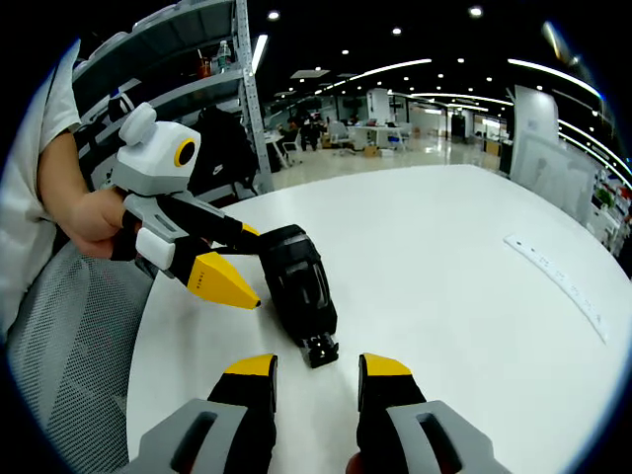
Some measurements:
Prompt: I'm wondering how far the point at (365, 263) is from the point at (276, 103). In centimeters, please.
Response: A straight line from the point at (276, 103) to the point at (365, 263) would be 637.7 cm long.

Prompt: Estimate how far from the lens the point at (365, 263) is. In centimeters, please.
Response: The z-distance from the camera to the point at (365, 263) is 26.5 cm.

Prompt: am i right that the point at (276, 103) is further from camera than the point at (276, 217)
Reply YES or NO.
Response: YES

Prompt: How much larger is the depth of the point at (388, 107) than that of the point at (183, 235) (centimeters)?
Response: The point at (388, 107) is farther from the camera than the point at (183, 235) by 445.2 cm.

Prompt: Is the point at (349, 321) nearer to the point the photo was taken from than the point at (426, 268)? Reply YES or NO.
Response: YES

